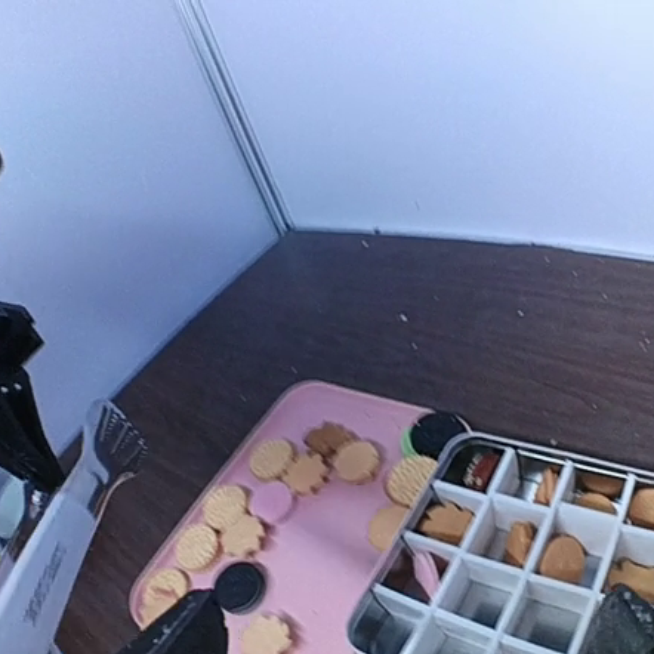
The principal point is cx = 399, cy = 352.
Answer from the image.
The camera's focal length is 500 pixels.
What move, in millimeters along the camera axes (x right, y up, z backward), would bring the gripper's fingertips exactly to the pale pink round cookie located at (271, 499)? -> (-117, -80, -341)
